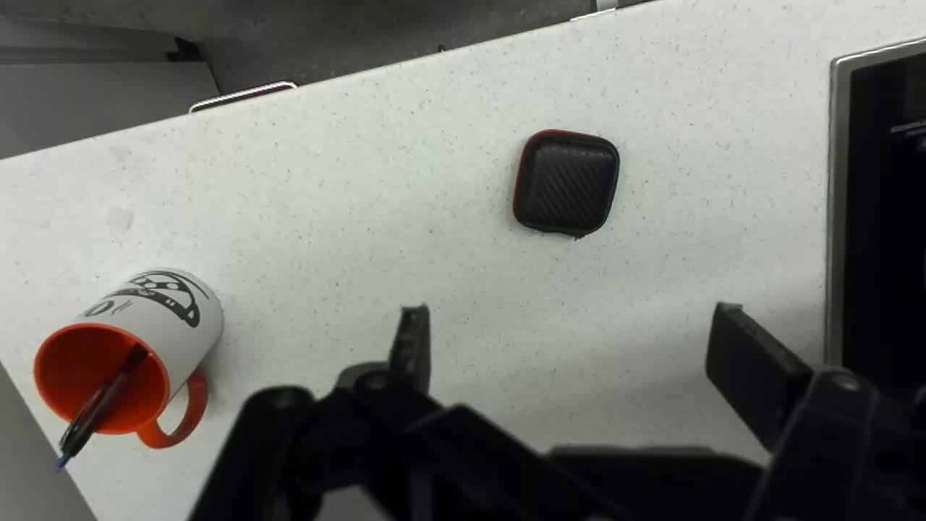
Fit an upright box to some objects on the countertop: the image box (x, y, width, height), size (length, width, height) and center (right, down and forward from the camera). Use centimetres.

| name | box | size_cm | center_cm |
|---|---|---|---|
| white and orange mug | [34, 268, 190, 181] | [11.6, 9.1, 9.9] | [-22.1, 7.4, 39.1] |

